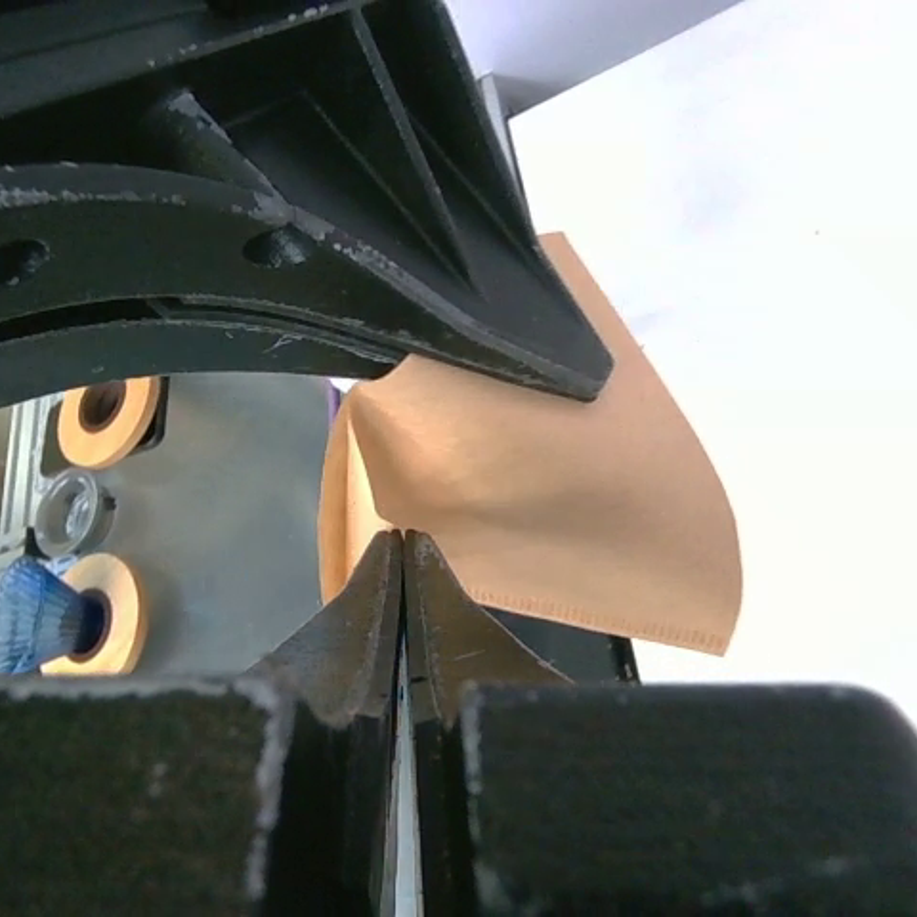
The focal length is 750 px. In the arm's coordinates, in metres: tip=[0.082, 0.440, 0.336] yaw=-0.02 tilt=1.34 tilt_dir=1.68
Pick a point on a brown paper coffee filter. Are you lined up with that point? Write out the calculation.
Brown paper coffee filter: pixel (577, 514)
Where the gripper would land, going straight down: (403, 547)
Error right in the picture: about 0.031 m
Error up in the picture: about 0.008 m
Picture right, in the arm's axes = (cos(yaw), sin(yaw)) = (cos(-0.02), sin(-0.02)) = (1.000, -0.020)
Picture up, in the arm's axes = (-sin(yaw), cos(yaw)) = (0.020, 1.000)
Move = error right * picture right + error up * picture up = 0.031 * (1.000, -0.020) + 0.008 * (0.020, 1.000) = (0.031, 0.007) m
New position = tip + move = (0.082, 0.440) + (0.031, 0.007) = (0.113, 0.447) m
Distance to move = sqrt(0.031^2 + 0.007^2) = 0.032 m
Lined up (within 0.02 m)? 0.032 >= 0.02, so no
